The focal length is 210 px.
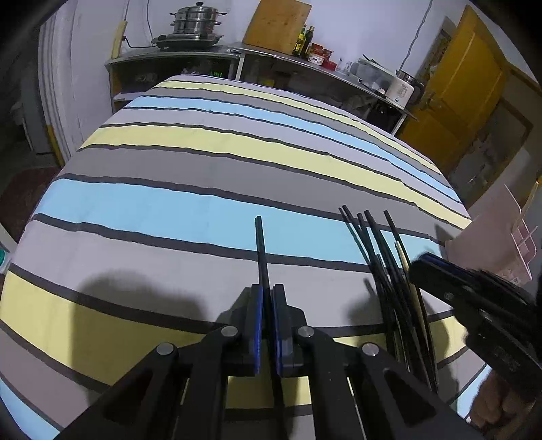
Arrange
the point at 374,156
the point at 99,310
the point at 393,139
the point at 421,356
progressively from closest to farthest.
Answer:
the point at 99,310, the point at 421,356, the point at 374,156, the point at 393,139

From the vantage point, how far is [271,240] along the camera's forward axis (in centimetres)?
15.2

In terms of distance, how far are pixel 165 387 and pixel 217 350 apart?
2.6cm

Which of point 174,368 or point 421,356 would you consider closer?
point 174,368

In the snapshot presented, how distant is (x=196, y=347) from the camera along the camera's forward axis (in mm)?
71

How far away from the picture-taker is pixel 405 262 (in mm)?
176

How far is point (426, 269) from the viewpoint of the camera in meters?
0.122

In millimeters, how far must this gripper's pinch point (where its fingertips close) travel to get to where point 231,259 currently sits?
32

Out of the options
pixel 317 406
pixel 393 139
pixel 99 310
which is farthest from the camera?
pixel 393 139

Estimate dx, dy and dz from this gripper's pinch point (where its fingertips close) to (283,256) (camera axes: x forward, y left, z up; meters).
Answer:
(0.017, -0.011, 0.020)

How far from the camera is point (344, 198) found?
20.3cm

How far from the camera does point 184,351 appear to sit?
0.068 metres

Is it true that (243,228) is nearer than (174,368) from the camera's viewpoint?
No

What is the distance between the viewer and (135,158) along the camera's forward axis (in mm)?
161

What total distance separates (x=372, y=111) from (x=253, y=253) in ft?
5.696

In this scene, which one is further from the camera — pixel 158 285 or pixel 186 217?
pixel 186 217

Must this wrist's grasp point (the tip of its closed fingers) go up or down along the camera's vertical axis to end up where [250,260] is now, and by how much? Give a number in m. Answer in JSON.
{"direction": "up", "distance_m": 0.019}

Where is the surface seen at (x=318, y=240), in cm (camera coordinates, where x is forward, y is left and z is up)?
(16.4, -4.0, -0.3)

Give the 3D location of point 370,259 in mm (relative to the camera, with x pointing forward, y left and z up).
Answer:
(168, -90, -20)

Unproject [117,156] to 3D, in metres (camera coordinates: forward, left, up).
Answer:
(0.157, 0.151, 0.081)

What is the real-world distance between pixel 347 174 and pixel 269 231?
0.459 ft

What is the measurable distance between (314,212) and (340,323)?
0.096 meters

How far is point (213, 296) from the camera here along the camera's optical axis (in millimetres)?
119

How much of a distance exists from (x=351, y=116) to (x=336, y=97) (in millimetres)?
1079

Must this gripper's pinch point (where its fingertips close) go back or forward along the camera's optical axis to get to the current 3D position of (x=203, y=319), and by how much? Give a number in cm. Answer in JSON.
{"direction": "back", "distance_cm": 2.0}

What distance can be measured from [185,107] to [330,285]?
0.287 metres

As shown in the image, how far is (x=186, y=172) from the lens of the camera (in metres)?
0.166
